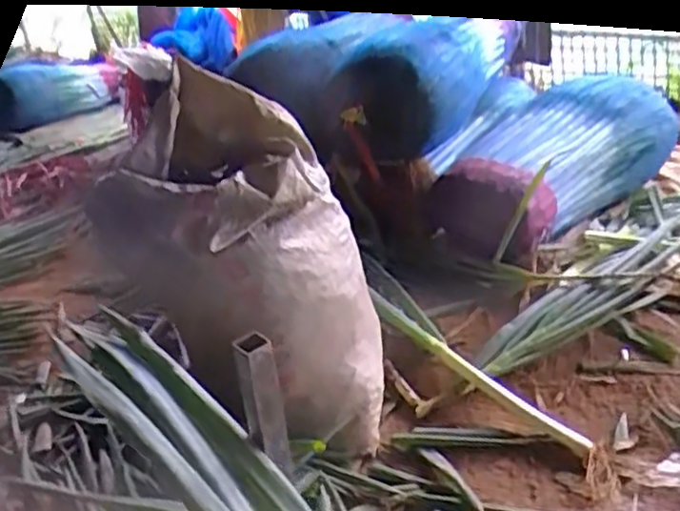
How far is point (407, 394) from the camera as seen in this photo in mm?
1208

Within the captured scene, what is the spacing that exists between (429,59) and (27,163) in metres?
1.608

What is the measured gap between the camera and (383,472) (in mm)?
1068

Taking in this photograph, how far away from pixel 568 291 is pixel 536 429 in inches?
11.65

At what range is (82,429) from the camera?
1227mm

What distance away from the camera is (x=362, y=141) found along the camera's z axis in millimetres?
1686

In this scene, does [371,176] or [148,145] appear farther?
[371,176]

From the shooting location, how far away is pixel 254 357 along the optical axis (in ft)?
1.945

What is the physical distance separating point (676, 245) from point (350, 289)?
630mm

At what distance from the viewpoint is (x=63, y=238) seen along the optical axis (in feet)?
6.839

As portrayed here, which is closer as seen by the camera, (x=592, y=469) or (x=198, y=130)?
(x=592, y=469)

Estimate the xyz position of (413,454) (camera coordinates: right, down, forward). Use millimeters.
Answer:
(117, 314, 1099)

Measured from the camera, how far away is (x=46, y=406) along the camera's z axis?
1.311 meters

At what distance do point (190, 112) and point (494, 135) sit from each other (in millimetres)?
928

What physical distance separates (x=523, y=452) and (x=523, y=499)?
0.098 m

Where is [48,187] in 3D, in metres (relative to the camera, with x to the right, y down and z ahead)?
(-1.012, -0.236, 2.410)

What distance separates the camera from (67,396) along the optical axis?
1.320 m

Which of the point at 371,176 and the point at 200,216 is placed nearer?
the point at 200,216

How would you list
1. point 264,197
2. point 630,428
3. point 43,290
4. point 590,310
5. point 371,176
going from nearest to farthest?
point 264,197 < point 630,428 < point 590,310 < point 371,176 < point 43,290

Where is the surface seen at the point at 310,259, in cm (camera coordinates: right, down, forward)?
(-4.5, 0.7, 108.6)

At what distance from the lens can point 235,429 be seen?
0.641m

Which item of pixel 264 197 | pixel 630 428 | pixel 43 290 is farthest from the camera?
pixel 43 290

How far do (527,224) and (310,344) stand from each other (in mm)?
671
